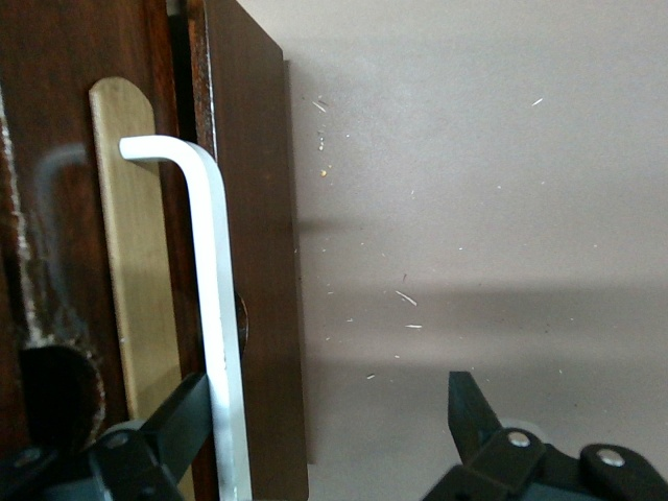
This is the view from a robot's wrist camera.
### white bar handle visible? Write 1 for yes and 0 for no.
1

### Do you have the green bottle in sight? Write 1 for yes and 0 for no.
0

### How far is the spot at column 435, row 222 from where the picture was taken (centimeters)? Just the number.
27.1

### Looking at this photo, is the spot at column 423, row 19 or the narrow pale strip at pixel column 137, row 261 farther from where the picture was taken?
spot at column 423, row 19

